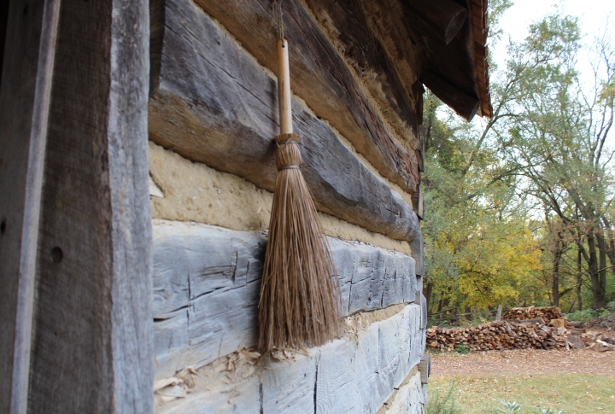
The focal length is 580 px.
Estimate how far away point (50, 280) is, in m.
1.39
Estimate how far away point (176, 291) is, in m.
1.46
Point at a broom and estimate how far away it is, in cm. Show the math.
Location: (295, 248)
Endpoints: (282, 38), (300, 346)
Apparent span = √((300 − 282)² + (346 − 38)²) = 309 px
Actual span ≈ 84.0 cm
Depth = focal length × actual span / apparent span = 580 × 84.0 / 309 = 157.7 cm
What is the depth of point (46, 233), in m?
1.39
